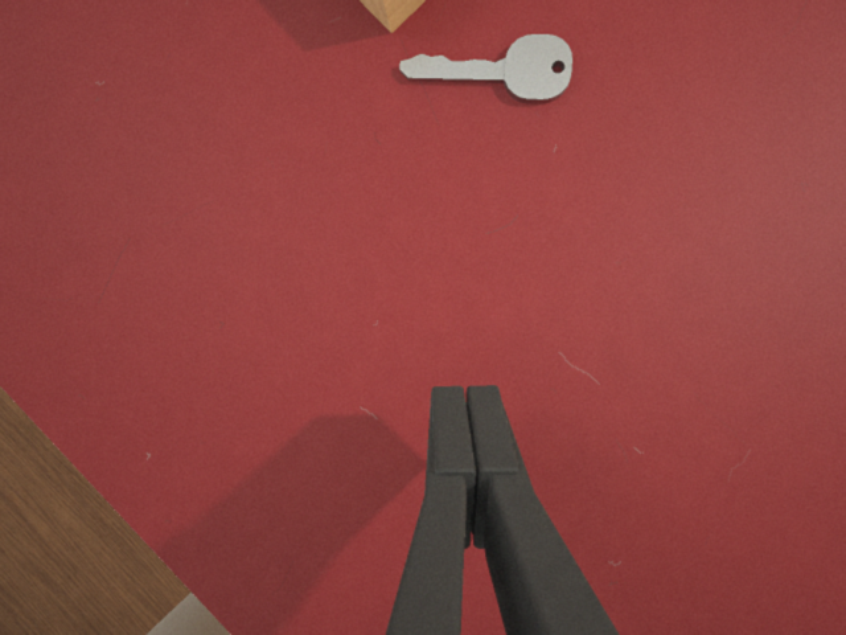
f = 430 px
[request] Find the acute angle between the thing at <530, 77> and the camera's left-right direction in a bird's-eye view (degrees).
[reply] 5 degrees
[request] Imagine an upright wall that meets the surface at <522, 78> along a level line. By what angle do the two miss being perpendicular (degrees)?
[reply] 0 degrees
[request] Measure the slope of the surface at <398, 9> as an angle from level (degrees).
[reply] 90 degrees
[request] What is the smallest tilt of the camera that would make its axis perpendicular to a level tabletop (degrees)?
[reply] 6 degrees
